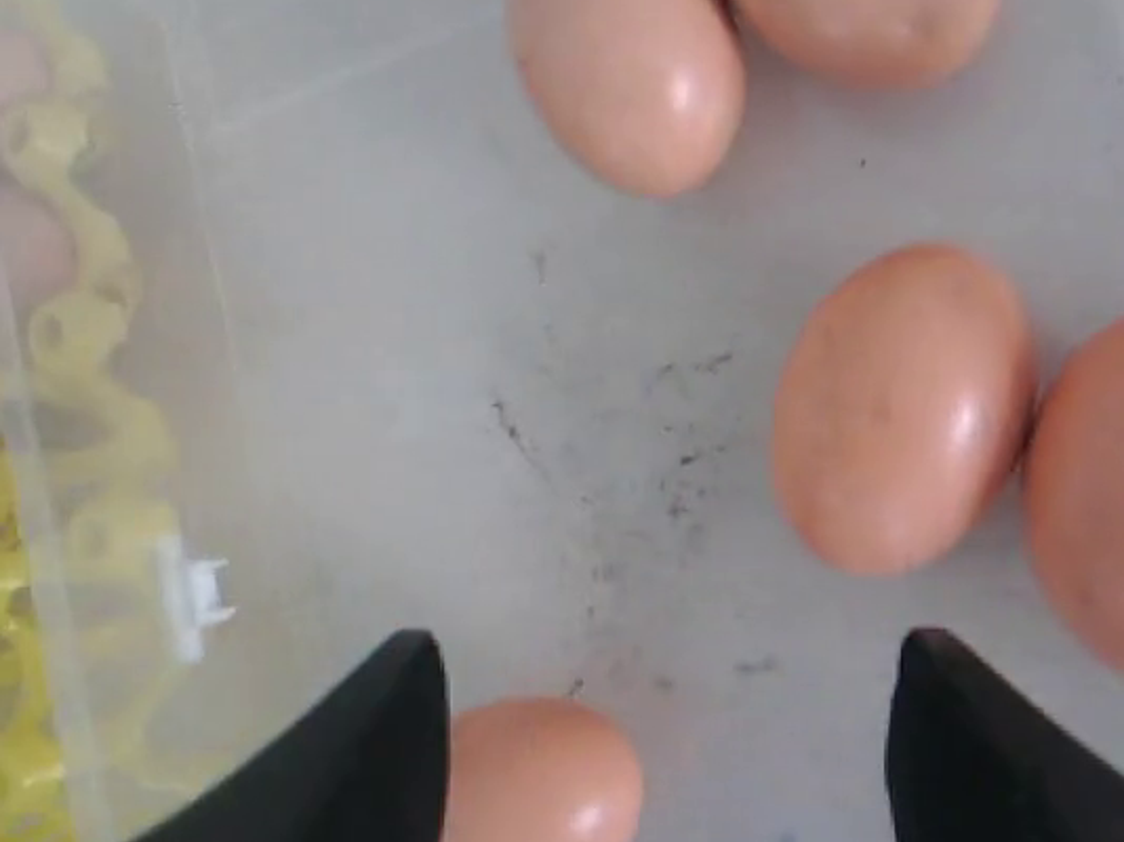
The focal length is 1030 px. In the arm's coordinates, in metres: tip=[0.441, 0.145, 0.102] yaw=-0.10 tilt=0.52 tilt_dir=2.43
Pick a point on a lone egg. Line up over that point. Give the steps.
Lone egg: pixel (539, 805)
Going straight down, the gripper lands at: (833, 587)
Offset right in the picture ≈ -0.048 m
Offset up in the picture ≈ -0.041 m
Picture right, in the arm's axes = (cos(yaw), sin(yaw)) = (cos(-0.10), sin(-0.10)) = (0.995, -0.100)
Picture up, in the arm's axes = (-sin(yaw), cos(yaw)) = (0.100, 0.995)
Move = offset right × picture right + offset up × picture up = -0.048 × (0.995, -0.100) + (-0.041) × (0.100, 0.995) = (-0.052, -0.036) m
Goal = tip + move = (0.441, 0.145) + (-0.052, -0.036) = (0.389, 0.109) m
Distance to move = √((-0.052)² + (-0.036)²) = 0.063 m
Lined up to begin with (within 0.02 m)? 0.063 ≥ 0.02, so no
